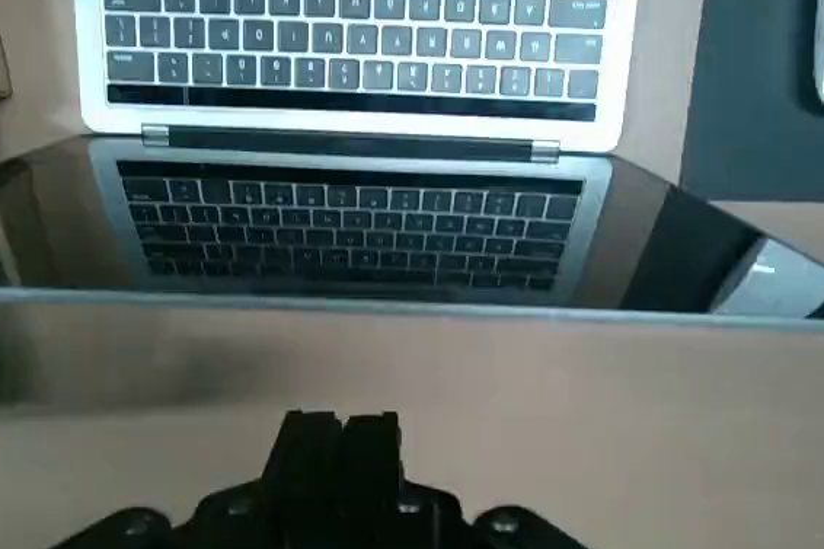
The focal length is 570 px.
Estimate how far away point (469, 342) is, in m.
0.352
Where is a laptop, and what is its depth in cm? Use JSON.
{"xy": [361, 98], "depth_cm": 31.4}
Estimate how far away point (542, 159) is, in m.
0.310
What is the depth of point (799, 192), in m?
0.330
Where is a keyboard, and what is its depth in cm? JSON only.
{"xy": [457, 8], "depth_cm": 30.3}
